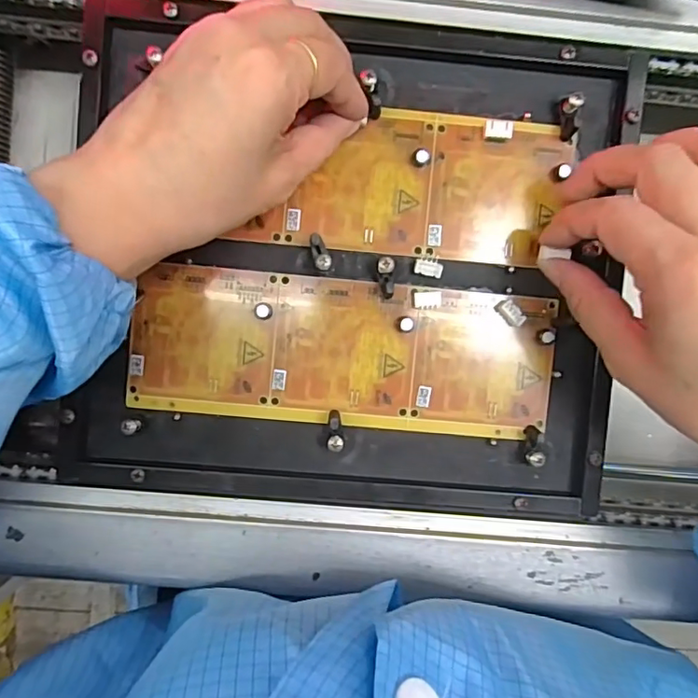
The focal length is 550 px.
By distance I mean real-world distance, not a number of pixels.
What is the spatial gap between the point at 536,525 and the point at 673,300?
143 mm

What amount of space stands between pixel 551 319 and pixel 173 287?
193 mm

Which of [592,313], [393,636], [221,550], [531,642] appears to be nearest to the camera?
[393,636]

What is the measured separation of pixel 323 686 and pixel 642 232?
192 mm

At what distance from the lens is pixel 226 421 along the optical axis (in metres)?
0.282

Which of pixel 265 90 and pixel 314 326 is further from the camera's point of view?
pixel 314 326

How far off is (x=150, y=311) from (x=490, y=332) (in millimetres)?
172

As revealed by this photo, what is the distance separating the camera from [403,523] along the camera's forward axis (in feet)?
0.936

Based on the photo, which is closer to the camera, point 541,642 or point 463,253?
point 541,642

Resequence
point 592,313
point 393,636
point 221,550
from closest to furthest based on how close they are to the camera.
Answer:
1. point 393,636
2. point 592,313
3. point 221,550

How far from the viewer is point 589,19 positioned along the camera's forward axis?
10.67 inches

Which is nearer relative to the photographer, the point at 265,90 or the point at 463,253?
the point at 265,90

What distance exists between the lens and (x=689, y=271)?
19.4 centimetres

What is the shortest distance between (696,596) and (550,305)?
0.167 m

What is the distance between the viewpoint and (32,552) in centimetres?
27.7

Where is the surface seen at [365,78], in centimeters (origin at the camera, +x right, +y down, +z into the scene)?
(0.8, -12.7, 26.1)

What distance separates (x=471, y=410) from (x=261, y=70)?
185 mm

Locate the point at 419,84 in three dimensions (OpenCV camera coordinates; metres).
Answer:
(0.035, -0.132, 0.276)

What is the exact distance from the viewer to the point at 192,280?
0.911 ft

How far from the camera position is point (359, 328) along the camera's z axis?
0.282 m

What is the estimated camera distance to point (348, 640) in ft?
0.616

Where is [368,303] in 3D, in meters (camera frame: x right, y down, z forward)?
(0.010, -0.023, 0.280)

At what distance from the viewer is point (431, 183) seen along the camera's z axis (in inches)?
10.95
